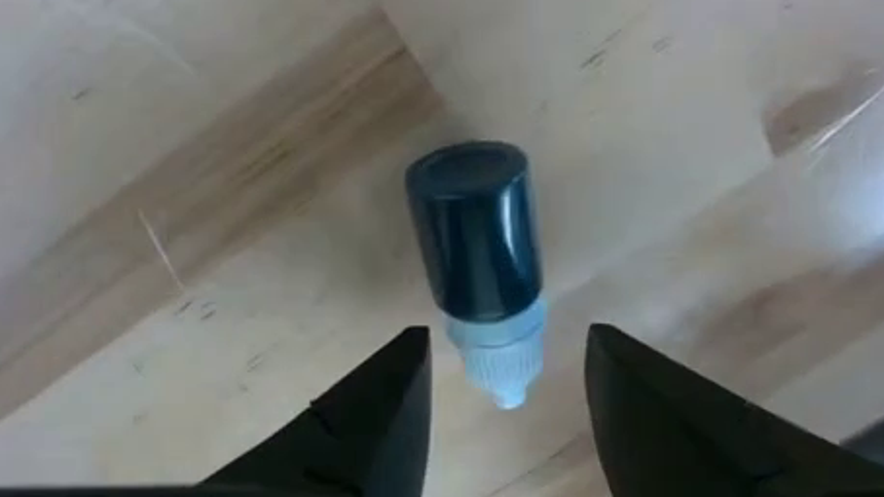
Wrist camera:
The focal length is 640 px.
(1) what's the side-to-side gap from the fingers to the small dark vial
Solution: 0.009 meters left
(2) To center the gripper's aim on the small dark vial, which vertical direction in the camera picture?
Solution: up
